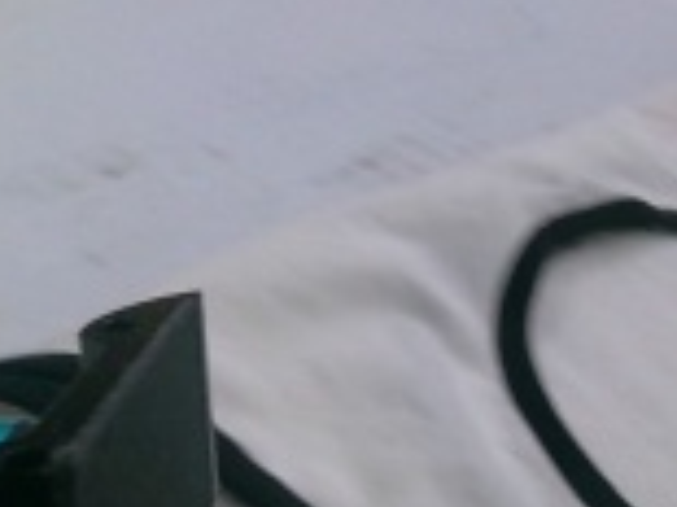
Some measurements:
Of point x=500, y=142 and the cloth seen at x=412, y=329, which one is farther from the camera?
point x=500, y=142

What depth would a depth sensor at the camera report for point x=185, y=321 in inches?
~3.9 inches

Please determine whether point x=347, y=378 is closer to the camera than point x=303, y=115. True or false?
true

Estimate the distance from the camera to point x=535, y=32. Give it in inches.
~16.4 inches

How far is point x=303, y=456 from me, looking through this camera in inches?
~7.6 inches

